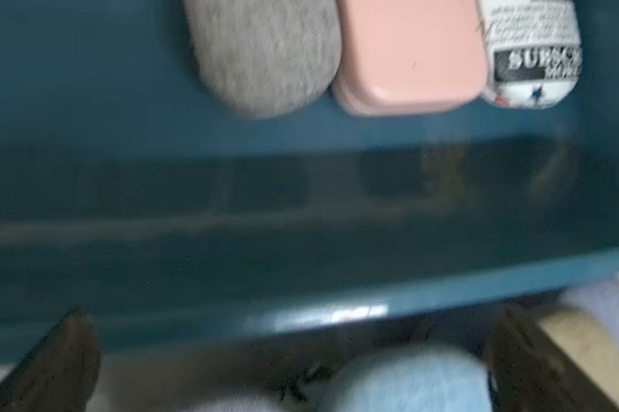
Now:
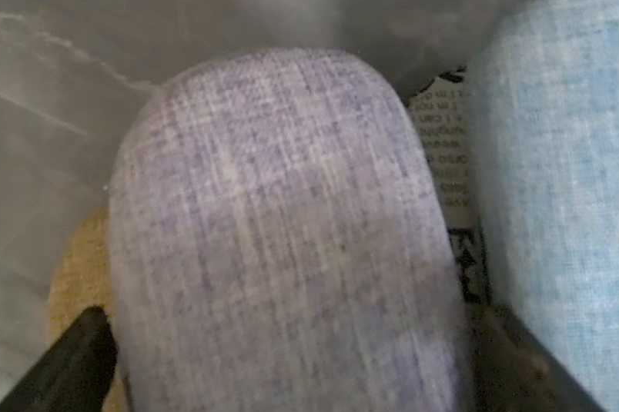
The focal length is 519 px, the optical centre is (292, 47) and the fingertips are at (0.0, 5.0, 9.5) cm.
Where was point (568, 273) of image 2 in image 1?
out of view
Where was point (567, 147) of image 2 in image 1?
out of view
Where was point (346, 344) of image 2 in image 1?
out of view
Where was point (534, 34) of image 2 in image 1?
out of view
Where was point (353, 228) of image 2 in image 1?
out of view
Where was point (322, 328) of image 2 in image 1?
out of view
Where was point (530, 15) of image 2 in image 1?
[354, 394]
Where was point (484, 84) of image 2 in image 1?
out of view
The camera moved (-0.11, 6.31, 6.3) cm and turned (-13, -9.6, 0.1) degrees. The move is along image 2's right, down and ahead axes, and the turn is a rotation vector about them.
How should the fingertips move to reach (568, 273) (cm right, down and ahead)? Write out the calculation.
Match in image 1: out of view, so can't triangulate
Depth ≈ 8.6 cm
Right of the camera ≈ 4.6 cm
Down from the camera ≈ 3.5 cm
From the fingertips = (right, down, depth) − fingertips = (4.6, 3.5, 8.6) − (0.0, 5.0, 9.5) = (4.6, -1.5, -0.9) cm
If I closed now, would that point be between the fingertips? maybe
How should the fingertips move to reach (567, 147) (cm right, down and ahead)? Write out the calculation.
Match in image 1: out of view, so can't triangulate
Depth ≈ 8.7 cm
Right of the camera = (x − centre x) × depth ÷ focal length = (567 − 292) × 8.7 ÷ 519 = 4.6 cm
Down from the camera = (y − centre y) × depth ÷ focal length = (147 − 47) × 8.7 ÷ 519 = 1.7 cm
From the fingertips = (right, down, depth) − fingertips = (4.6, 1.7, 8.7) − (0.0, 5.0, 9.5) = (4.6, -3.3, -0.8) cm
If I closed now, would that point be between the fingertips? no
